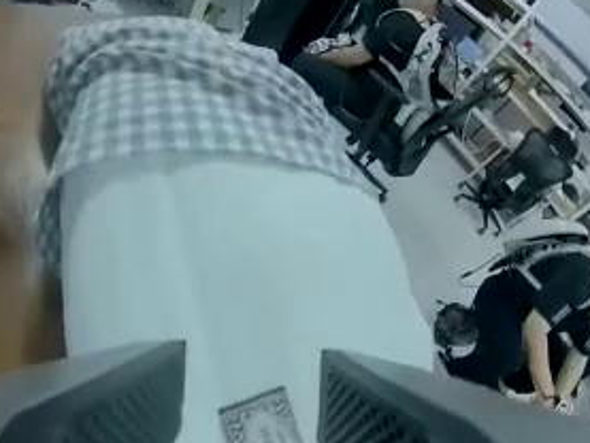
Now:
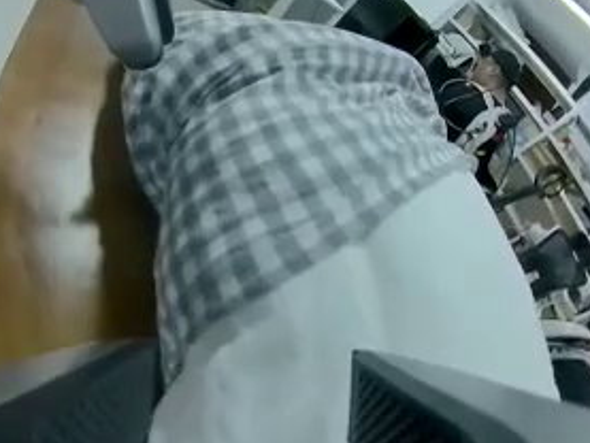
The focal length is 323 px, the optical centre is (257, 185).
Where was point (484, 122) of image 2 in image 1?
[428, 42]
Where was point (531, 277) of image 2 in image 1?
[515, 182]
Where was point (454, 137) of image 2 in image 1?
[402, 67]
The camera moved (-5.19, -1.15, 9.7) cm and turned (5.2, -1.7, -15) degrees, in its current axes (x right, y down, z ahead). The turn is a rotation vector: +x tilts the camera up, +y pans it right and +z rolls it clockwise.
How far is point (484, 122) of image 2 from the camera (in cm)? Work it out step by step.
Same point in image 1: (428, 42)
Lens distortion: too large to triangulate
Depth by eye: about 119.4 cm
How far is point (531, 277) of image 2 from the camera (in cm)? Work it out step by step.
Same point in image 1: (515, 182)
Lens distortion: too large to triangulate
Depth by eye: about 202.2 cm
